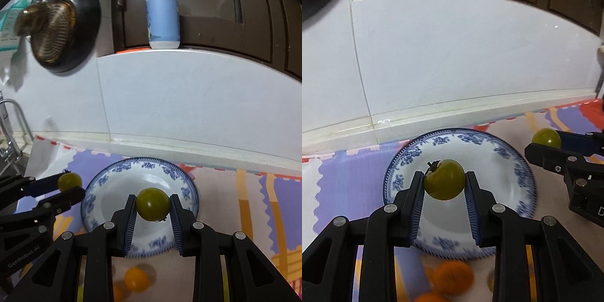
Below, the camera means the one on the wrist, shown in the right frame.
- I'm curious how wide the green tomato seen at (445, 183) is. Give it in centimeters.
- 2.8 centimeters
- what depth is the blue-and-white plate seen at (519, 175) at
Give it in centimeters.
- 24.0 centimeters
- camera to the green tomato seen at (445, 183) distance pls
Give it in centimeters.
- 10.5 centimeters
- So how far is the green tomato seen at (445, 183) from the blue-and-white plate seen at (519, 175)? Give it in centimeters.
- 17.9 centimeters
